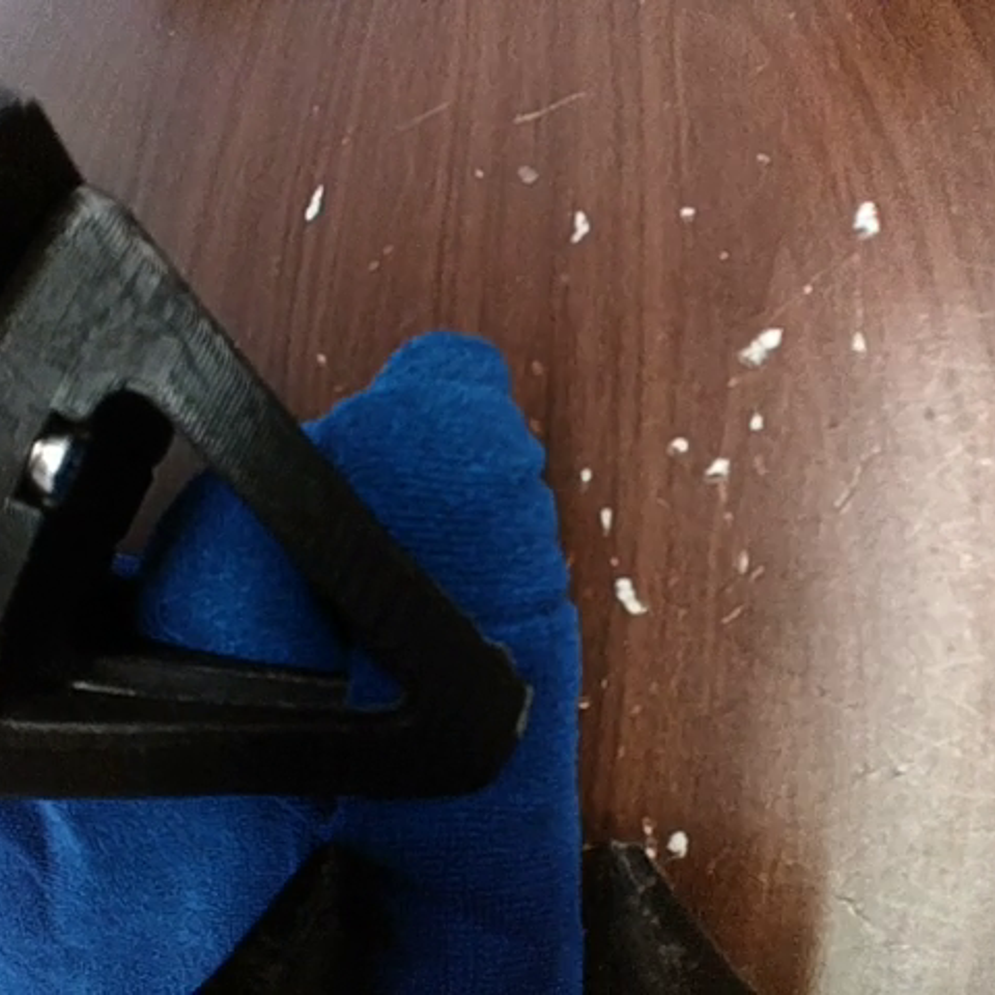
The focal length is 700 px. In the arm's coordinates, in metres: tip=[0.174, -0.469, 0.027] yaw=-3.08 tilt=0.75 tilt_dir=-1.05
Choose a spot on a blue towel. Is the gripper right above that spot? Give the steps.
Blue towel: at (83, 896)
Going straight down, the gripper lands at: (474, 880)
Error right in the image ≈ -0.083 m
Error up in the image ≈ -0.020 m
Image right, in the arm's axes = (cos(yaw), sin(yaw)) = (cos(-3.08), sin(-3.08)) = (-0.998, -0.062)
Image up, in the arm's axes = (-sin(yaw), cos(yaw)) = (0.062, -0.998)
Move = error right × image right + error up × image up = -0.083 × (-0.998, -0.062) + (-0.020) × (0.062, -0.998) = (0.082, 0.025) m
New position = tip + move = (0.174, -0.469) + (0.082, 0.025) = (0.256, -0.444) m
Distance to move = √(0.082² + 0.025²) = 0.086 m
Lined up (within 0.02 m)? 0.086 ≥ 0.02, so no
